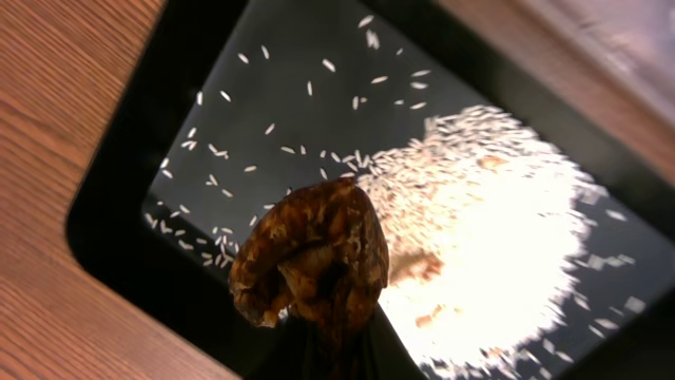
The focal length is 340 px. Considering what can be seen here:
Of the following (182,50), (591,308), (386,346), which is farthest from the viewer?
(591,308)

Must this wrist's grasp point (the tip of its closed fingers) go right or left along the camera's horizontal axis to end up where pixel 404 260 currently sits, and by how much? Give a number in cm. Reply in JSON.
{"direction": "right", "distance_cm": 3.5}

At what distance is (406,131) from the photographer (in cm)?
16.4

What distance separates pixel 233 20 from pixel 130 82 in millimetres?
55

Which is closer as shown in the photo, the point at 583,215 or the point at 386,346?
the point at 386,346

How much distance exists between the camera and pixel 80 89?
0.185 metres

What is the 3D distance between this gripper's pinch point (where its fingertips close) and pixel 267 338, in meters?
0.126

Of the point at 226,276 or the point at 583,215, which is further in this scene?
the point at 226,276

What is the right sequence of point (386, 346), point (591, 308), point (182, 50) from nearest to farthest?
point (386, 346)
point (182, 50)
point (591, 308)

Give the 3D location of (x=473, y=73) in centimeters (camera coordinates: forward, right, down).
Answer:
(15.3, 6.0, -5.3)

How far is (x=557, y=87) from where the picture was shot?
15.3 centimetres

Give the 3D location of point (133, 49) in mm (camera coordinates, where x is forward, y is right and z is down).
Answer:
(175, -106, -73)

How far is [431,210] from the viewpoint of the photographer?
17.1 centimetres

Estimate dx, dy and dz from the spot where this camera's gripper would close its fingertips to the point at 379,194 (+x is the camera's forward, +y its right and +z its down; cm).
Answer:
(7.8, 2.1, -3.2)

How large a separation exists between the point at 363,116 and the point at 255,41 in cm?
6.2

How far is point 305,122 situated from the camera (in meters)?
0.170

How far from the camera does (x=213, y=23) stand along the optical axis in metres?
0.152

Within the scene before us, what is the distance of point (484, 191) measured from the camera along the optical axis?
0.544 feet

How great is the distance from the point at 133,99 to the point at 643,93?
21.9cm

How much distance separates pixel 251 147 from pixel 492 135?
4.64 inches

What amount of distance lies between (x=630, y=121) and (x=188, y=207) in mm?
223

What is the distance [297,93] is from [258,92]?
20 millimetres

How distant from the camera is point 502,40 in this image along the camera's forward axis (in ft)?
0.495

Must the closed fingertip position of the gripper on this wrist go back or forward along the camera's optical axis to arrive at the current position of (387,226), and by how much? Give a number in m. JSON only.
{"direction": "forward", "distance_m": 0.081}

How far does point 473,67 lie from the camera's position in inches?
5.99

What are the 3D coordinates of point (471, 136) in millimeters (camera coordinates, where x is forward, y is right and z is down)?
(160, 62, -25)

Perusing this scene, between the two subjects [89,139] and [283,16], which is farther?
[89,139]
